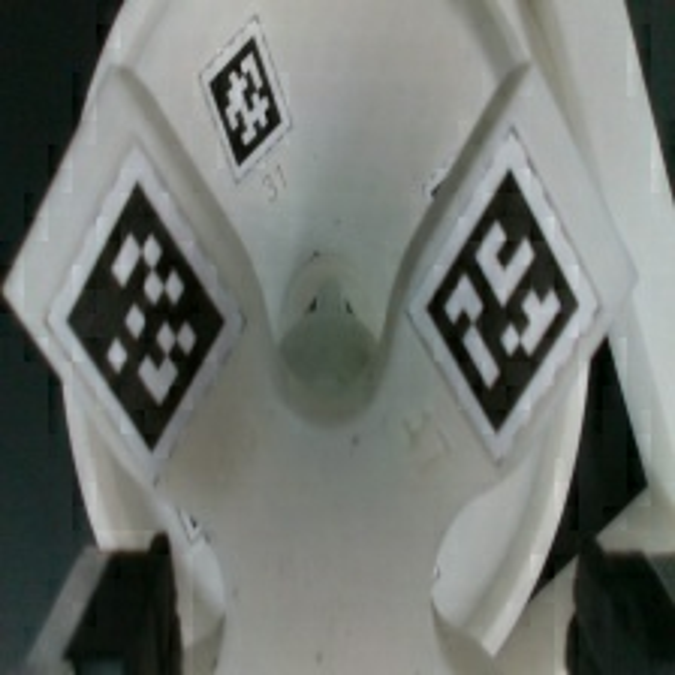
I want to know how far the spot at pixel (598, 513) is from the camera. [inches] 8.5 inches.
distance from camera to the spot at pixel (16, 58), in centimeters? 18.0 centimeters.
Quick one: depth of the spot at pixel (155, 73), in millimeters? 180 millimeters.
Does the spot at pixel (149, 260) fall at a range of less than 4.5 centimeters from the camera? Nope.
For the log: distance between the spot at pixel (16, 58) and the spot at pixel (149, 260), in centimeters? 14.3 centimeters.
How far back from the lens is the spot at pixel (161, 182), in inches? 3.2 inches.
